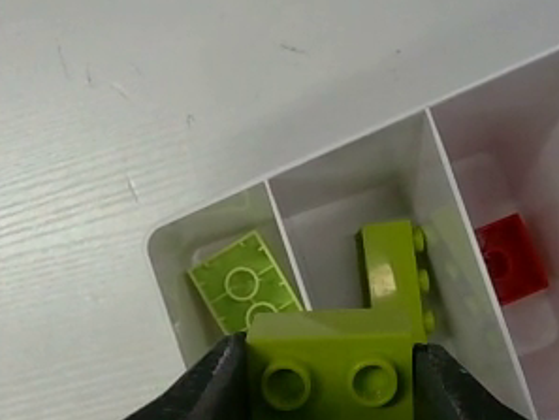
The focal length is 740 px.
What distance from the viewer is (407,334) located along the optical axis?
0.134 m

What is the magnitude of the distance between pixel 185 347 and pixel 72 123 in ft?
0.423

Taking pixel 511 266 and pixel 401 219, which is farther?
pixel 401 219

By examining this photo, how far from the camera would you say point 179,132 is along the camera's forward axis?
0.326 metres

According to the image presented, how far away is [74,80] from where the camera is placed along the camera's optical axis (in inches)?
13.08

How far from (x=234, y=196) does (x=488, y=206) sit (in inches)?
4.74

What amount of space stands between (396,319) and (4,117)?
243mm

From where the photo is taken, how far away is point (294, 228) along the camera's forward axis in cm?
30.9

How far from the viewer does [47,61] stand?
0.334m

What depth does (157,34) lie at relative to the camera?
13.06 inches

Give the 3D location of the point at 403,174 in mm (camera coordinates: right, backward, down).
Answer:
(48, -283, -13)

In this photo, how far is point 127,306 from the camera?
0.319m

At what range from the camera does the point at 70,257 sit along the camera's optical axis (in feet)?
1.060

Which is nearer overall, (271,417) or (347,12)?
(271,417)

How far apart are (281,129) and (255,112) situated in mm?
14

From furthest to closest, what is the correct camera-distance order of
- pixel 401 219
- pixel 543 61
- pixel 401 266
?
pixel 401 219 > pixel 401 266 > pixel 543 61

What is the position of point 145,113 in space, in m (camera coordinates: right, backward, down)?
(-0.057, -0.328, -0.041)

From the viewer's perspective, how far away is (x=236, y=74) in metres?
0.327

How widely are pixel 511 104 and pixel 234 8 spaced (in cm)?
15.1

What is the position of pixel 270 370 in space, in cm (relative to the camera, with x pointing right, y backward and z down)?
(-0.2, -13.3, 2.9)

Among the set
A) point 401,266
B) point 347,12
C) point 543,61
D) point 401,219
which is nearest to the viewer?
point 543,61

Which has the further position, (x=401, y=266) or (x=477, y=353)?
(x=401, y=266)

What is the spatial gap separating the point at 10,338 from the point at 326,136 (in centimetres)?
16.0
